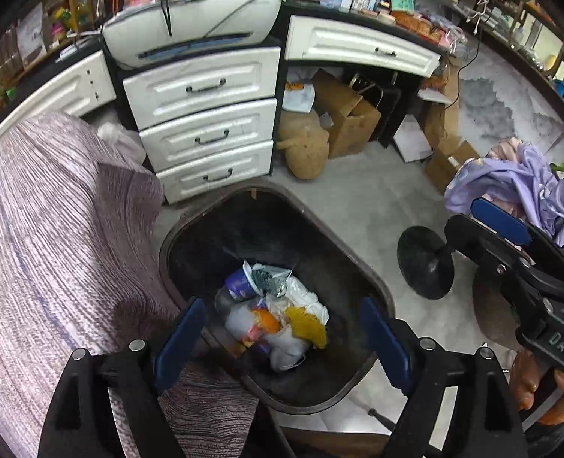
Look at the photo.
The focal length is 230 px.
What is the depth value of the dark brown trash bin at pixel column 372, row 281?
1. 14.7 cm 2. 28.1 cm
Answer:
2
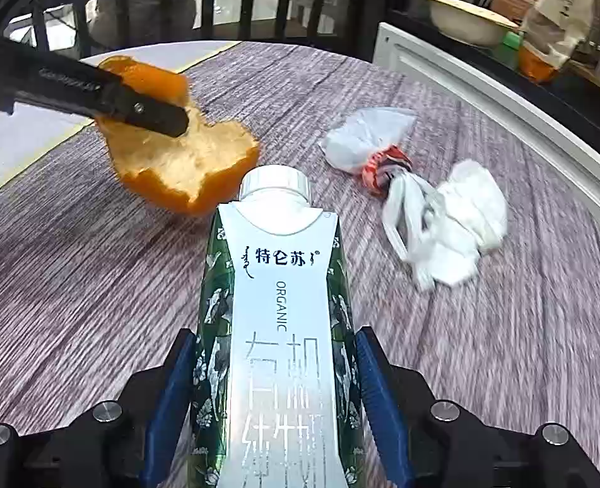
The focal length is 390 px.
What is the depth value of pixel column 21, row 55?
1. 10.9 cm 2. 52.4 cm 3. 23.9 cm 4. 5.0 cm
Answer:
1
